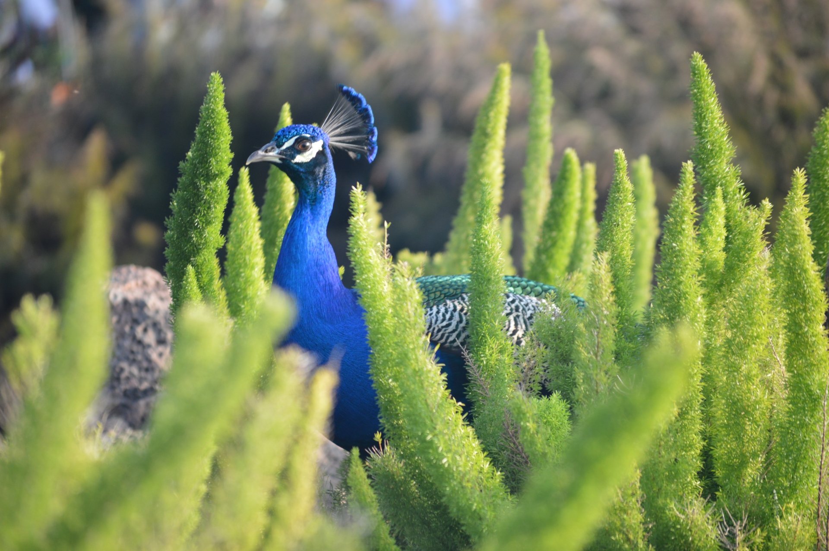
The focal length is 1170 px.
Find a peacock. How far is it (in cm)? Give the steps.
Position in the image: (341, 303)
Edges: (291, 127), (460, 400)
Span in the image = sqrt((460 - 291)^2 + (400 - 127)^2) = 321 px
True span: about 34.0 cm
Depth = focal length * true span / span in the image = 1170 * 34.0 / 321 = 123.9 cm
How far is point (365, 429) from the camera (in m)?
1.200
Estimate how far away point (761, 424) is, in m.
0.961
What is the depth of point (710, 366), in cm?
98.3
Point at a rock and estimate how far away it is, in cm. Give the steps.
Position in the image: (135, 350)
Edges: (124, 436), (147, 269)
Span in the image = sqrt((147 - 124)^2 + (436 - 269)^2) = 169 px
True span: about 20.1 cm
Depth = focal length * true span / span in the image = 1170 * 20.1 / 169 = 139.2 cm
